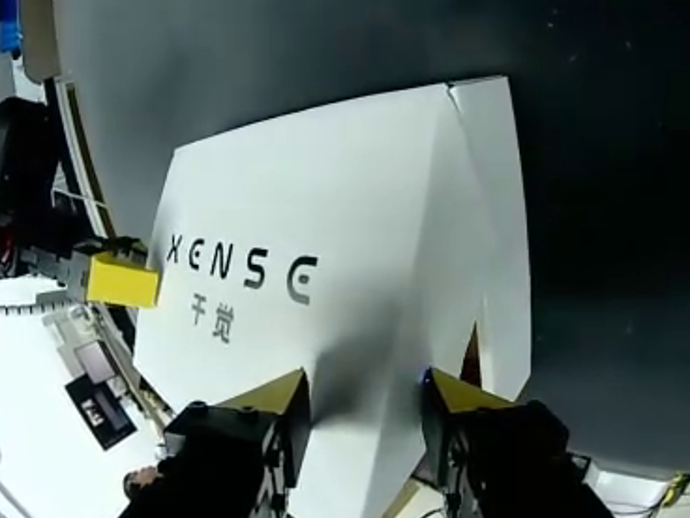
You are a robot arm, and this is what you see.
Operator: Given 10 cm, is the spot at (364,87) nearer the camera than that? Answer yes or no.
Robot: No.
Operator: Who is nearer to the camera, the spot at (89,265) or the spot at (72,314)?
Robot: The spot at (89,265).
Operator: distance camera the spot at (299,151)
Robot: Approx. 13.7 cm.
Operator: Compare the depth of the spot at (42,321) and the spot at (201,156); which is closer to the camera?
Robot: The spot at (201,156).
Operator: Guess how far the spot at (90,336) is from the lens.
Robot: Approx. 272.6 cm.
